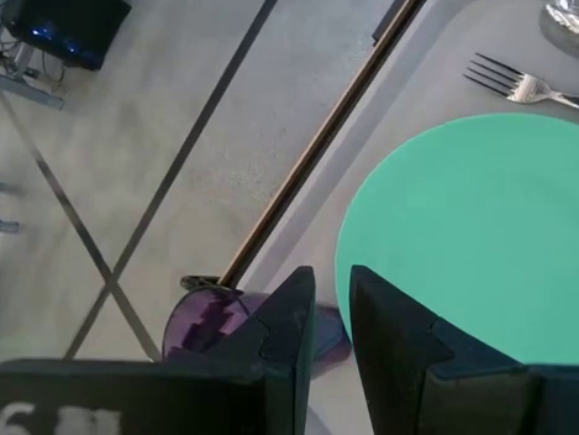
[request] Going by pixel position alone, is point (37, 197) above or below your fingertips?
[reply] above
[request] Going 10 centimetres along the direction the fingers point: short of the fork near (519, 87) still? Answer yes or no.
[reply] yes
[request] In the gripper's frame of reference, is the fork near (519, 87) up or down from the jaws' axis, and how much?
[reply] 4.4 centimetres up
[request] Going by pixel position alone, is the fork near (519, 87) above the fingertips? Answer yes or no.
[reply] yes
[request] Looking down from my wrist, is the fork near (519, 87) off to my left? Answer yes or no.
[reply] no
